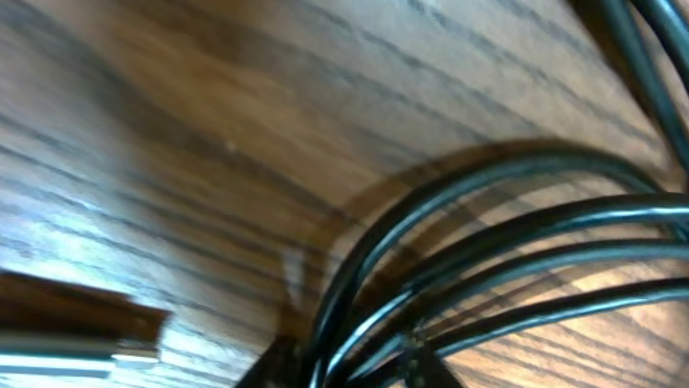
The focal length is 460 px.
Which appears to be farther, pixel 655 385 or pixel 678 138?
pixel 655 385

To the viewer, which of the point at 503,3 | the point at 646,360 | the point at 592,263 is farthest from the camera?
the point at 646,360

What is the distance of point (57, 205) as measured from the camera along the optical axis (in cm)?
7.3

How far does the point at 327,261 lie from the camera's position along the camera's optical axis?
88 millimetres

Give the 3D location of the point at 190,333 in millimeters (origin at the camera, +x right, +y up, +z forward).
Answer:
(-30, -27, 89)

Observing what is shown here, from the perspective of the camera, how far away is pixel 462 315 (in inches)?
3.98

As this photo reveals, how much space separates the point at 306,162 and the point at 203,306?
0.035m

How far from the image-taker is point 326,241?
3.39 inches

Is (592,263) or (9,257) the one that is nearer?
(9,257)

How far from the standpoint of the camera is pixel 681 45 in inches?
3.06

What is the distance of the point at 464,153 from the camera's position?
84mm

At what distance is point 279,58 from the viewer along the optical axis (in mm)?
70

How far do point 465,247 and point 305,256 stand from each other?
31 millimetres

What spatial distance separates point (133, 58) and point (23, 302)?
0.047m

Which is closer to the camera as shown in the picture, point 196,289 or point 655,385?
point 196,289

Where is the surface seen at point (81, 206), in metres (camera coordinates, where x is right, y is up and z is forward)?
(-0.042, -0.002, 0.074)

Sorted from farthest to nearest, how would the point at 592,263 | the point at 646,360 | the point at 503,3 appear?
the point at 646,360
the point at 592,263
the point at 503,3

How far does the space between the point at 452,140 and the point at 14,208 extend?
2.85 inches

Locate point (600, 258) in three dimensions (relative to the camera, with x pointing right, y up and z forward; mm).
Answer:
(54, -14, 94)

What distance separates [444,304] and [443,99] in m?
0.042

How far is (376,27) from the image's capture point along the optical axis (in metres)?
0.071

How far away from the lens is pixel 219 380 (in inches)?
3.78
